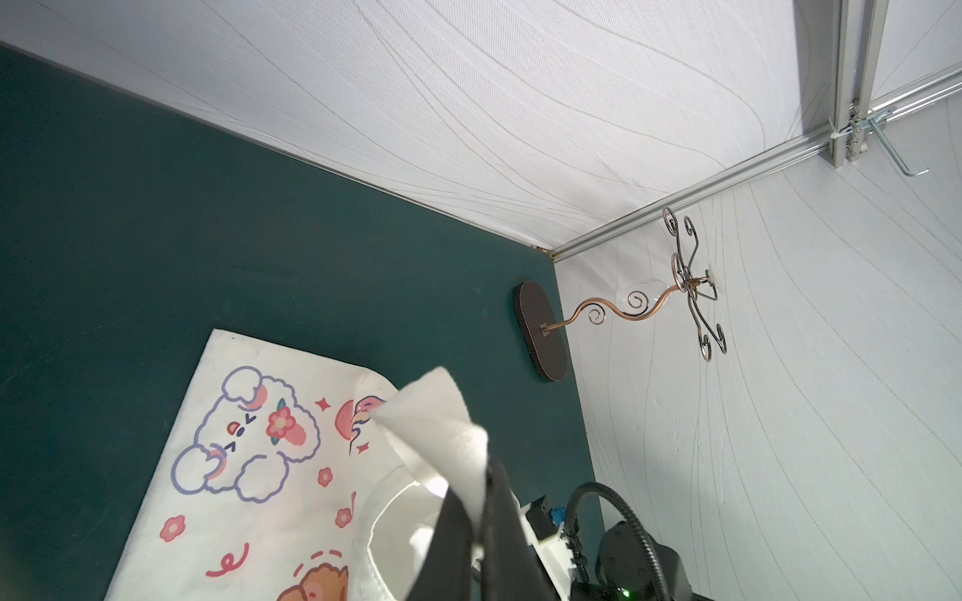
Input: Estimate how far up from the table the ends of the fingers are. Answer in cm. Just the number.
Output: 35.6
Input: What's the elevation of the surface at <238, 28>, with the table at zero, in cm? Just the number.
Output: 12.6
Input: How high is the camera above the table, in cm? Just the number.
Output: 43.3
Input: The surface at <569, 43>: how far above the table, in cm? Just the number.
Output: 33.3
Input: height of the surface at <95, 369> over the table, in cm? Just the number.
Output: 0.0
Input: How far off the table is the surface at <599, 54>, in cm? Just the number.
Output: 34.9
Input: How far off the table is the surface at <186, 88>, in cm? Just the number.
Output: 3.0
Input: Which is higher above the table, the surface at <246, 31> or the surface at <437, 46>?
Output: surface at <437, 46>
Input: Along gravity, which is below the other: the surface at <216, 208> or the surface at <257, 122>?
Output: surface at <216, 208>
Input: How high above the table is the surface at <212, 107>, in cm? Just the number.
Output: 1.8
